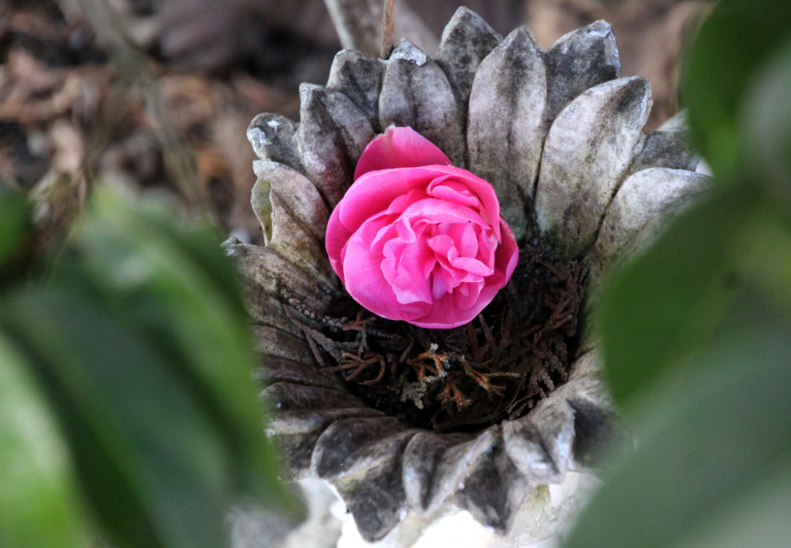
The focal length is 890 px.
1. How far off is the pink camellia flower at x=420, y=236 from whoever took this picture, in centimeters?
Roughly 34.6 cm.
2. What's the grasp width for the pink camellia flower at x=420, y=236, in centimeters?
Roughly 7.7 cm.
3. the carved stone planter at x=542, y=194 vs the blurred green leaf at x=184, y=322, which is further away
The carved stone planter.
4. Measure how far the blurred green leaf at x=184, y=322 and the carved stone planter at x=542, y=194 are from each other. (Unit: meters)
Roughly 0.214 m.
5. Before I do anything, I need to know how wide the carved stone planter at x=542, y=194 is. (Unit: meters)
Roughly 0.212 m.
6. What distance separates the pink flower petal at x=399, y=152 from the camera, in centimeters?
Roughly 35.5 cm.
